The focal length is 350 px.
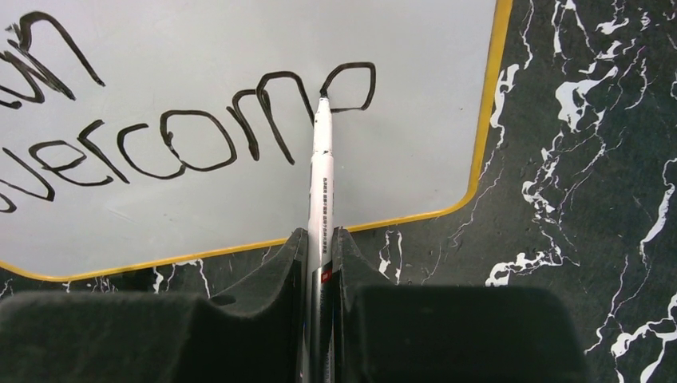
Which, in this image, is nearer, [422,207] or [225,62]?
[225,62]

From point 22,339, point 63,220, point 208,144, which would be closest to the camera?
point 22,339

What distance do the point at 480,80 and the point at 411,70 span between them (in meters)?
0.034

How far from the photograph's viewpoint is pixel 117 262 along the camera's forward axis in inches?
10.41

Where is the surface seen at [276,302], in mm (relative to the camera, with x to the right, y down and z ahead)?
(-13, 22, 71)

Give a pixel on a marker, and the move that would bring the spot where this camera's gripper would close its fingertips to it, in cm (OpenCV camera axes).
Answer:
[321,171], offset (0.1, -2.7, -0.7)

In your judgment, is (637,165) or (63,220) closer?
(63,220)

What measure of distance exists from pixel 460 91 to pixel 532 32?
0.161 m

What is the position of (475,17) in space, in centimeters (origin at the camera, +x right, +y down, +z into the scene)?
(5.5, -7.1, 13.8)

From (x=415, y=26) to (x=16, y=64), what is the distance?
0.160m

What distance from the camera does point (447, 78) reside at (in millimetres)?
159

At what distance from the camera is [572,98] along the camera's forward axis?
26.7 cm

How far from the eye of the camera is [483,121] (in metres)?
0.180

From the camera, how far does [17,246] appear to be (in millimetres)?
237

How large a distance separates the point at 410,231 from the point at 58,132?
0.762 feet

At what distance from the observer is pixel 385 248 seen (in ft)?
0.924

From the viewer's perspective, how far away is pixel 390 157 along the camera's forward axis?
197mm

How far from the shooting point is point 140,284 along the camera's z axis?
0.296 meters
